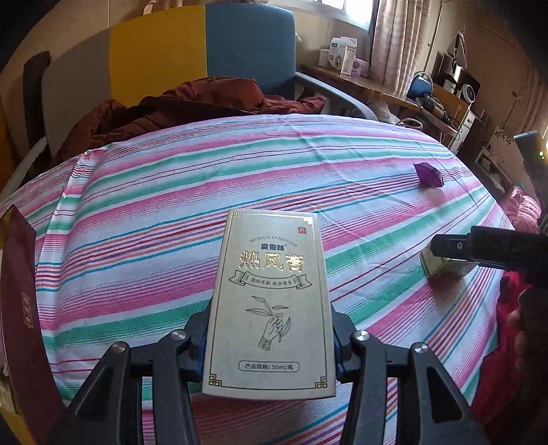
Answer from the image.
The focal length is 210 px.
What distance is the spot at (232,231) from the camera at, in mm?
108
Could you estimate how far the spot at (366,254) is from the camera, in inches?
6.7
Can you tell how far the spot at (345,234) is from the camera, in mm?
181
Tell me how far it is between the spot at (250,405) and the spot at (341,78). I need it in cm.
104.5
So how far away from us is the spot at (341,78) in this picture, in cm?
68.3
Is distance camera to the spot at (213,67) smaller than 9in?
No
